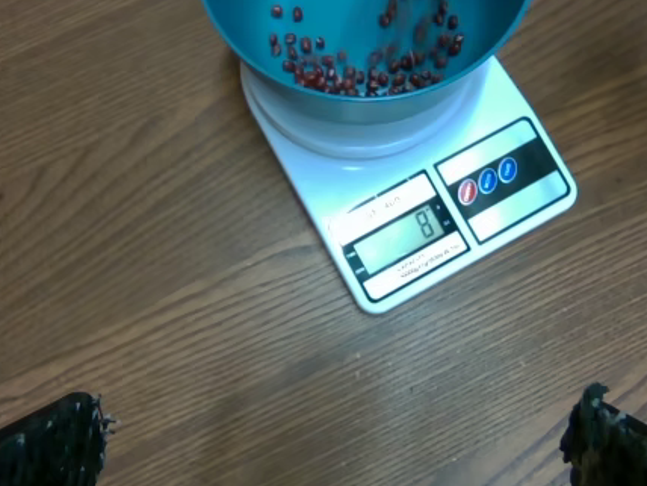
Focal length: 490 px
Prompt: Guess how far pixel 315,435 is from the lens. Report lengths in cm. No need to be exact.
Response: Roughly 29 cm from the viewpoint.

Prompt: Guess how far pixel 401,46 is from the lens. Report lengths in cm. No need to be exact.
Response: Roughly 29 cm from the viewpoint.

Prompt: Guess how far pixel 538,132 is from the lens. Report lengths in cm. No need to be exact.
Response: Roughly 30 cm from the viewpoint.

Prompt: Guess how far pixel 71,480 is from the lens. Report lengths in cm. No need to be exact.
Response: Roughly 9 cm from the viewpoint.

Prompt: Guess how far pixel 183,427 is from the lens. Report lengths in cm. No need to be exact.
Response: Roughly 29 cm from the viewpoint.

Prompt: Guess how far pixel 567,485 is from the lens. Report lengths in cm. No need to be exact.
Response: Roughly 27 cm from the viewpoint.

